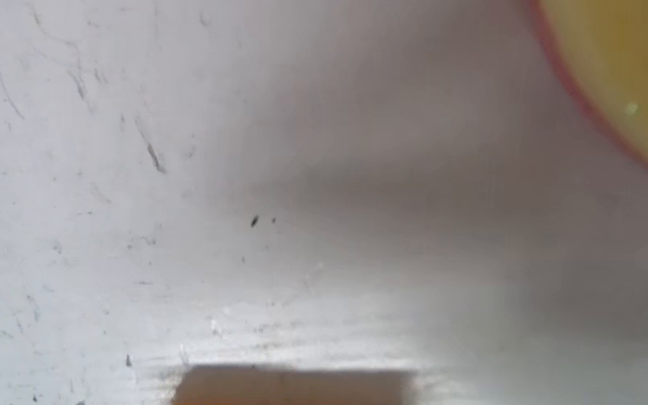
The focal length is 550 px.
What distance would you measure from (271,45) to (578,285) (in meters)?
0.08

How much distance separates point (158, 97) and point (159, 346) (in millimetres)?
67

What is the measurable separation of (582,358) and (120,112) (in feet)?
0.41

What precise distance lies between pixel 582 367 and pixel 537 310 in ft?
0.04

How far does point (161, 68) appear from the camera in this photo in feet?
0.46

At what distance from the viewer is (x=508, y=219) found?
0.418 ft

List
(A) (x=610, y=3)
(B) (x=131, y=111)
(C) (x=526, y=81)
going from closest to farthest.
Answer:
(A) (x=610, y=3) < (C) (x=526, y=81) < (B) (x=131, y=111)

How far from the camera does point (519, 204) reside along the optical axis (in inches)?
4.97

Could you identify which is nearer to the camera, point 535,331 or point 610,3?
point 610,3

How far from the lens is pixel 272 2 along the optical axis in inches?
5.12

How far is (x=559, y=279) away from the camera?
12.7 centimetres

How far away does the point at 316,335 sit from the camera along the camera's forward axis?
0.14 m

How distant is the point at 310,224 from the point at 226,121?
33mm

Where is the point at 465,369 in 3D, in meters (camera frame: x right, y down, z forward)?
(0.031, 0.035, 0.137)

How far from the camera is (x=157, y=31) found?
0.14 meters

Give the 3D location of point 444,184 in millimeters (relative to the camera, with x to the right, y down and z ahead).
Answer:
(26, -4, 129)

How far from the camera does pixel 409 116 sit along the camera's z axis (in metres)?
0.13

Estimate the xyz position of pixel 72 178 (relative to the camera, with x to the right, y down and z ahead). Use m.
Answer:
(-0.075, -0.007, 0.155)

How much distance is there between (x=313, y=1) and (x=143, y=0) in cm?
4.7

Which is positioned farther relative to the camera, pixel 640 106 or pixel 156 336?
pixel 156 336

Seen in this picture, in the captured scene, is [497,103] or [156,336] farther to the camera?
[156,336]

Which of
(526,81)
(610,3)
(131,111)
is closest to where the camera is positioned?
(610,3)

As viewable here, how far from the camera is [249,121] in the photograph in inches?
5.42
